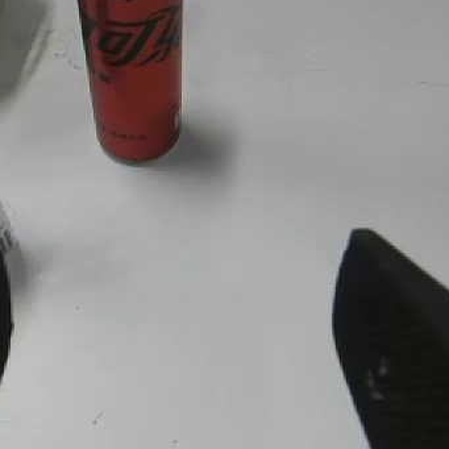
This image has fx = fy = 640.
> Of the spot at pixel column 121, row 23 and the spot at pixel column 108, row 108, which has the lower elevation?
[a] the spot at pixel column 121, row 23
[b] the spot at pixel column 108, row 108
[b]
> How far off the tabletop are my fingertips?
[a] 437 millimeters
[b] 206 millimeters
[b]
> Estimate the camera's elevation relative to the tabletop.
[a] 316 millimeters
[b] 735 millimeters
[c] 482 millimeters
[a]
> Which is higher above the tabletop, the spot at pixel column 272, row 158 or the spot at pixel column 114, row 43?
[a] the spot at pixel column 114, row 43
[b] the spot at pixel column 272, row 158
[a]
